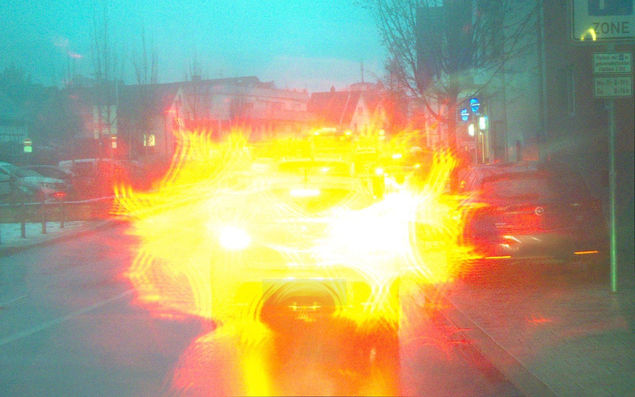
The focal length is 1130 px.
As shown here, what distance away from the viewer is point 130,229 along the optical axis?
26.2 meters

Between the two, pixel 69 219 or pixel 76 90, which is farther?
pixel 76 90

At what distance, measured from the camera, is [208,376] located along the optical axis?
29.7 ft

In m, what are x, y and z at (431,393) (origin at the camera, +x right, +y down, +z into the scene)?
(0.80, 1.37, 7.83)

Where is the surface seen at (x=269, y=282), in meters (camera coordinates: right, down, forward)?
(-0.39, 0.74, 9.60)

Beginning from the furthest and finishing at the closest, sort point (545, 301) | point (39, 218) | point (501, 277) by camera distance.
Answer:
1. point (39, 218)
2. point (501, 277)
3. point (545, 301)

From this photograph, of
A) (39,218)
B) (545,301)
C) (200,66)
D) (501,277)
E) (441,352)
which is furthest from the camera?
(200,66)

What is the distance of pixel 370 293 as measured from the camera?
379 inches

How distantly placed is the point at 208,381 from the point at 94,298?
4.97 metres

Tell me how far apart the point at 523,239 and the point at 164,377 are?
19.2 ft

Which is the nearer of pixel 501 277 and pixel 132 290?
pixel 501 277

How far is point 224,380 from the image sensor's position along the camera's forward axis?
27.4 ft

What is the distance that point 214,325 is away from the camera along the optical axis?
9562 millimetres

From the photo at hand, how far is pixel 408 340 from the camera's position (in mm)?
9599

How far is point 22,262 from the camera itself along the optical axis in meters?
17.6

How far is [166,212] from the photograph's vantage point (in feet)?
111

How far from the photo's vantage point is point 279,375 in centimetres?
872

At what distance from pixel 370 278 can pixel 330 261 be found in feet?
1.22

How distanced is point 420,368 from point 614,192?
51.9 ft

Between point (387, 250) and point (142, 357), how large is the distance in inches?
89.1

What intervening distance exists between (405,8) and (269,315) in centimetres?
1062

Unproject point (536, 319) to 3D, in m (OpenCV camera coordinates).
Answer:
(2.16, 1.21, 11.05)

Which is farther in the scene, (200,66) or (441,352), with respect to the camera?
(200,66)
